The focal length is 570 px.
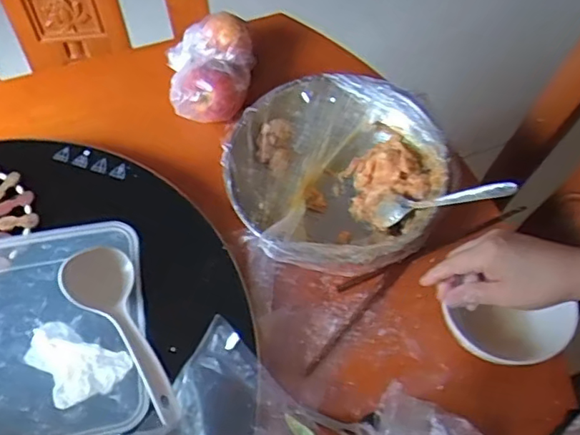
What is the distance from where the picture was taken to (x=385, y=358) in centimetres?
61.5

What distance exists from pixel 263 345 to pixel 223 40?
1.290ft

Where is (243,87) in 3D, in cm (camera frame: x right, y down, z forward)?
(-5.9, -16.5, 72.2)

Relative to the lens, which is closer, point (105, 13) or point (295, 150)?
point (295, 150)

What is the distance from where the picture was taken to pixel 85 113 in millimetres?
765

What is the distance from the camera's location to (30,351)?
1.917ft

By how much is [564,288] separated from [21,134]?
684mm

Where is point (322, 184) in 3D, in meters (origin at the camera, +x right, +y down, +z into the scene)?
(0.041, -0.040, 0.705)

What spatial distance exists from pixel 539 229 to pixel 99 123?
2.111 ft

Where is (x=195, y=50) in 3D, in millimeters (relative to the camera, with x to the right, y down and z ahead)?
(-125, -221, 753)

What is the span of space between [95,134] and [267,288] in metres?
0.331

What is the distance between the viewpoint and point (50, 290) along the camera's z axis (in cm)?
61.1

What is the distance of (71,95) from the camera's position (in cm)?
77.1

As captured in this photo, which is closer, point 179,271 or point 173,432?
point 173,432

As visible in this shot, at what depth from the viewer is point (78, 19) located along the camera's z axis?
82.5 centimetres

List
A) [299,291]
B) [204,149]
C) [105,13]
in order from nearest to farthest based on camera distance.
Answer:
[299,291]
[204,149]
[105,13]

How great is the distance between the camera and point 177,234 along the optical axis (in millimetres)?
680

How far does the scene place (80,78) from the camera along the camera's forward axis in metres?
0.776

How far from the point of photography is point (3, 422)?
0.551 metres

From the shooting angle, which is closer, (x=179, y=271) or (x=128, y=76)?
(x=179, y=271)

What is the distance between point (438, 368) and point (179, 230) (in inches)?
13.11

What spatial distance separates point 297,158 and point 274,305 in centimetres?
17.9

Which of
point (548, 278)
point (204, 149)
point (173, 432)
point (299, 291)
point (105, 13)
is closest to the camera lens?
point (548, 278)
